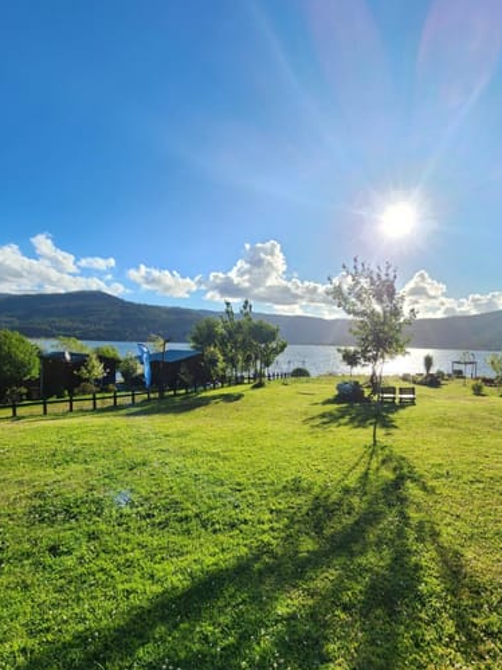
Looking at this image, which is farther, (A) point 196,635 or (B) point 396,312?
(B) point 396,312

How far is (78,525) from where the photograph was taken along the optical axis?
17.4 feet

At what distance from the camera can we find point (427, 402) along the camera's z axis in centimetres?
1993

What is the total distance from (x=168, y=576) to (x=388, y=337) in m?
21.0

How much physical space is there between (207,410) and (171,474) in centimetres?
995

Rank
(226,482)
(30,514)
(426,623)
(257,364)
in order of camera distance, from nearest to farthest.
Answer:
(426,623) → (30,514) → (226,482) → (257,364)

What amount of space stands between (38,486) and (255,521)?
4665 millimetres

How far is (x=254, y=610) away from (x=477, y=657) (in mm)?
2129

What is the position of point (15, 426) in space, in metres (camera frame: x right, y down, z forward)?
(-9.17, 3.69, 13.13)

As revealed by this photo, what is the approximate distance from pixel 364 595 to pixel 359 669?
3.23ft

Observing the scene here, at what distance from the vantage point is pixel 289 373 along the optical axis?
165 ft

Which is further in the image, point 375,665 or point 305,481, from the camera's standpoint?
point 305,481

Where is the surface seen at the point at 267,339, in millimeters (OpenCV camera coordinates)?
(1887, 837, 37935)

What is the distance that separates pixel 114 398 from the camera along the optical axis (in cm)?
1949

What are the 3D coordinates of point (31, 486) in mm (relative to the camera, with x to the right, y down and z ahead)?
(-4494, 3171, 6789)

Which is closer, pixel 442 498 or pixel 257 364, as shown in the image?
pixel 442 498

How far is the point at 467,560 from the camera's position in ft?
14.1

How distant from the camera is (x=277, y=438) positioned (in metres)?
10.7

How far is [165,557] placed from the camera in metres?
4.40

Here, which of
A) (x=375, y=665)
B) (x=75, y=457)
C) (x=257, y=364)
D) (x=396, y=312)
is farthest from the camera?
(x=257, y=364)

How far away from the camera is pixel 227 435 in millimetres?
11163

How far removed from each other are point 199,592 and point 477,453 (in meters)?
8.66

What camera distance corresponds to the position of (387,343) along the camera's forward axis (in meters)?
22.6
